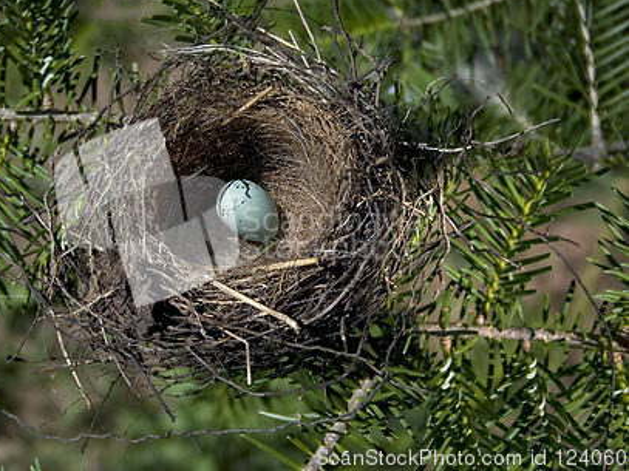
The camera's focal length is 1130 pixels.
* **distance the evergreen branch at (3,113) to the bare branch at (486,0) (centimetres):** 20
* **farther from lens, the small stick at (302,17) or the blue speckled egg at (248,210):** blue speckled egg
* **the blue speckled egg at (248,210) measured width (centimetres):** 2
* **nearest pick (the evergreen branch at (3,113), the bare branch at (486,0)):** evergreen branch
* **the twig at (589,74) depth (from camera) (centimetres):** 40
